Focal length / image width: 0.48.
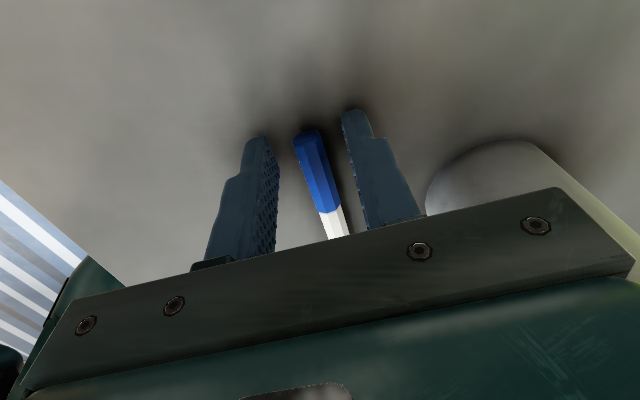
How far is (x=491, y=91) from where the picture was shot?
143mm

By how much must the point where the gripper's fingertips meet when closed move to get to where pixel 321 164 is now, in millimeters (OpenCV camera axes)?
(6, 11, -3)

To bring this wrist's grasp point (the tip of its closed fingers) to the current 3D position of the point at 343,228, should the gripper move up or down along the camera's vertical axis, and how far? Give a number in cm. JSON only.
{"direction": "down", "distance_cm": 4.3}

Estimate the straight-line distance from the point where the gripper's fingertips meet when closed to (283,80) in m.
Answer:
0.030

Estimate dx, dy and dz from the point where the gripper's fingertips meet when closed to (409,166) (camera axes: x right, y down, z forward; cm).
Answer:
(5.2, 1.0, 1.6)

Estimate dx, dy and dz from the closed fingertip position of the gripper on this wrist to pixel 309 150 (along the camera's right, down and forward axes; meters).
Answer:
(0.001, 0.005, -0.009)

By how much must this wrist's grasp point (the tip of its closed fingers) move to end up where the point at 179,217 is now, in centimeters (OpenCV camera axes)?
(-7.3, 3.7, 2.9)

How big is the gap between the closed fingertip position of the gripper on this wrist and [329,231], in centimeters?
5.2

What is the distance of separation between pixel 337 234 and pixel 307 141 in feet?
0.192

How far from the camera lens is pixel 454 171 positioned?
16.0cm

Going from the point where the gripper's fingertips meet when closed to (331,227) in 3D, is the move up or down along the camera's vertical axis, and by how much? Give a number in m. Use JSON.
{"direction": "down", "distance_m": 0.042}

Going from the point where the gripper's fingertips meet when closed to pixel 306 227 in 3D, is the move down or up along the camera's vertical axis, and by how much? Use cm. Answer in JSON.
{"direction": "down", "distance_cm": 4.3}

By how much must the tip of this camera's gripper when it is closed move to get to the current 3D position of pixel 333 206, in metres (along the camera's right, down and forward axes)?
(0.012, 0.030, 0.013)

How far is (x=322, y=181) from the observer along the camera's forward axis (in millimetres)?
152

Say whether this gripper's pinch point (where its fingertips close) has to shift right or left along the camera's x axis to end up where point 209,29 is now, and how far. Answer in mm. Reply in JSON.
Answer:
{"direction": "left", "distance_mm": 36}

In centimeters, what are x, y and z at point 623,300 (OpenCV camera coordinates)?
(4.2, 1.4, 4.4)

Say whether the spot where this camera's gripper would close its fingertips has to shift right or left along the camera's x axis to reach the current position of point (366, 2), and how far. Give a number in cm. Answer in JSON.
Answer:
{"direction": "right", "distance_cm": 2.3}

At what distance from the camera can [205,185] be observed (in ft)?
0.546
